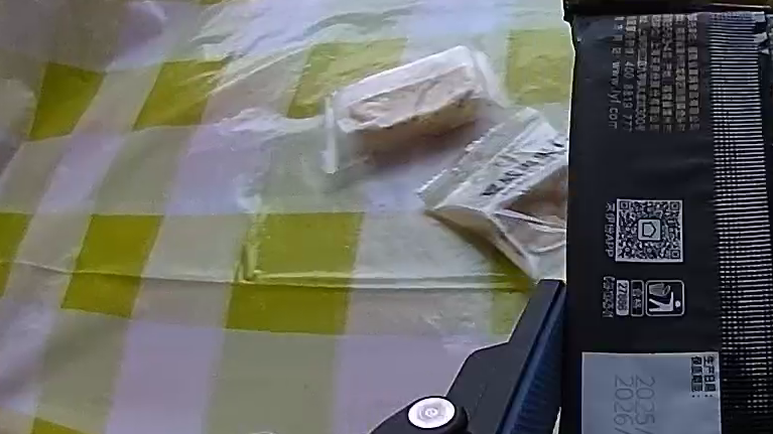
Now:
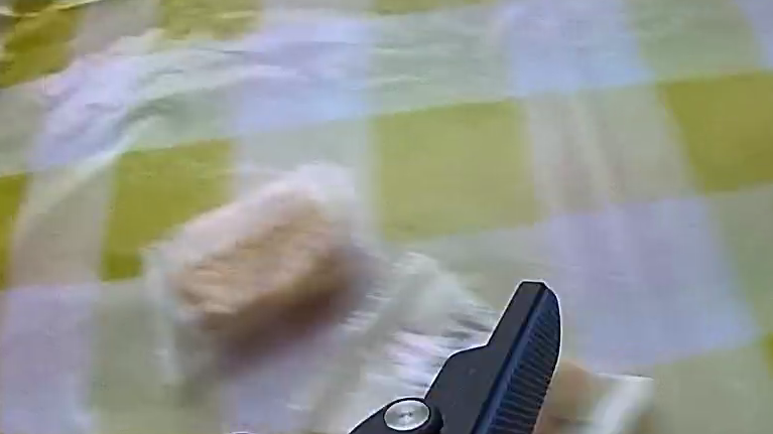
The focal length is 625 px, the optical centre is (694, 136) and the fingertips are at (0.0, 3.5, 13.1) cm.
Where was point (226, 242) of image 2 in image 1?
[390, 87]
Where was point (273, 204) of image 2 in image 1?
[429, 66]
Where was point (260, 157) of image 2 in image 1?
[422, 47]
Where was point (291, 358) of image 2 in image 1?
[424, 166]
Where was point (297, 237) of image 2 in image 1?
[445, 85]
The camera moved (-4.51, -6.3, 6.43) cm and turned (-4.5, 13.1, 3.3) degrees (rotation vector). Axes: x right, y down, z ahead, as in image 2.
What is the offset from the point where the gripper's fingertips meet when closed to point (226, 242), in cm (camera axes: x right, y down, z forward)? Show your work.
Same point in image 1: (390, 87)
Lens distortion: too large to triangulate
Depth ≈ 14.8 cm
Right of the camera ≈ -14.2 cm
Down from the camera ≈ 3.2 cm
From the fingertips = (right, down, depth) - fingertips = (-14.2, 3.2, 14.8) - (0.0, 3.5, 13.1) = (-14.2, -0.3, 1.7) cm
Would the fingertips close on that exact spot? no
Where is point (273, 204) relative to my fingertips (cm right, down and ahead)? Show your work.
Same point in image 1: (429, 66)
Lens distortion: too large to triangulate
Depth ≈ 16.3 cm
Right of the camera ≈ -13.2 cm
Down from the camera ≈ 2.2 cm
From the fingertips = (right, down, depth) - fingertips = (-13.2, 2.2, 16.3) - (0.0, 3.5, 13.1) = (-13.2, -1.3, 3.2) cm
Would the fingertips close on that exact spot? no
